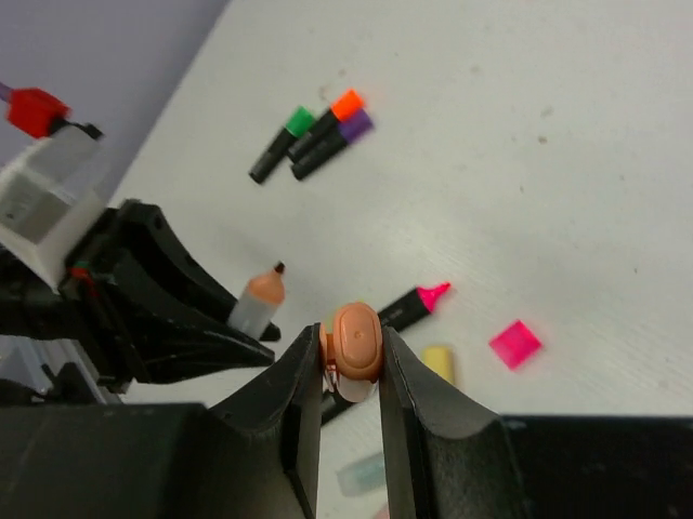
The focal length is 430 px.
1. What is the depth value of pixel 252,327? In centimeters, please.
26.9 cm
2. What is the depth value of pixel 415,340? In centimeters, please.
37.1 cm
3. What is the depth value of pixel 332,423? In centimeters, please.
38.8 cm
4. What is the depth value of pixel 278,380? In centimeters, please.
9.3 cm
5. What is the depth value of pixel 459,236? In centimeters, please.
37.7 cm
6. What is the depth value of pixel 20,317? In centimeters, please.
23.5 cm
